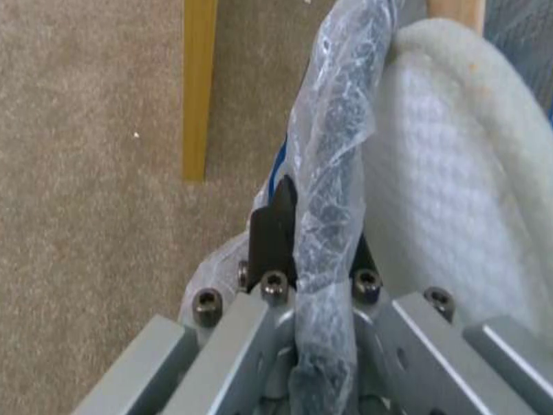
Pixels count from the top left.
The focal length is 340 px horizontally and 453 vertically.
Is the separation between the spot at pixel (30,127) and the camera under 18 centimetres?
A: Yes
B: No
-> B
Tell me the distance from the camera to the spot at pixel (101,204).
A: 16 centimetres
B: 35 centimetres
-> B
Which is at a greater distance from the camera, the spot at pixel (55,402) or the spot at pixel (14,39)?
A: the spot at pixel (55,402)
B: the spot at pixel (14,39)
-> B
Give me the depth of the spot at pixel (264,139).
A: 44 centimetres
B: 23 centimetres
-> A
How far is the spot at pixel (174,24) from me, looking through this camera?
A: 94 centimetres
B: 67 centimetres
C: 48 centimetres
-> C
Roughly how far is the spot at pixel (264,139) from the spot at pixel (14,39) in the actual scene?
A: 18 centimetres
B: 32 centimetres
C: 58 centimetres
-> B
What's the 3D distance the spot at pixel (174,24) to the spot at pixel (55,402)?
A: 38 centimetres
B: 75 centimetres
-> A
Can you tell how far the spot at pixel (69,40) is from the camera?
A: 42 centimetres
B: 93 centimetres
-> A
